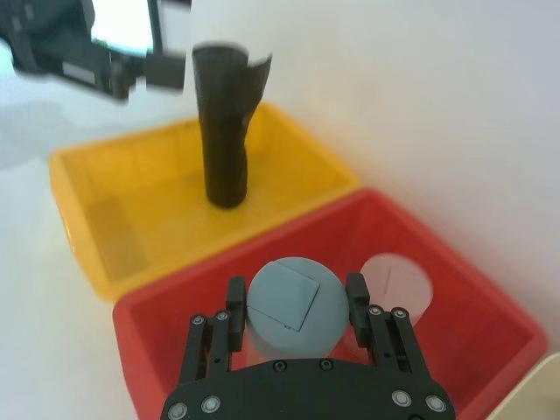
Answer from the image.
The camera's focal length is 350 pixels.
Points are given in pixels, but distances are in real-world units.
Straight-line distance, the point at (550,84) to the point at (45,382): 14.8 in.
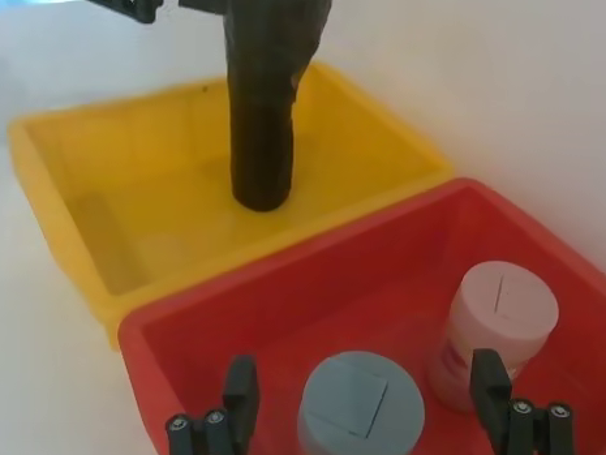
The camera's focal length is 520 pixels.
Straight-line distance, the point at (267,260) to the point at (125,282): 5.1 in.
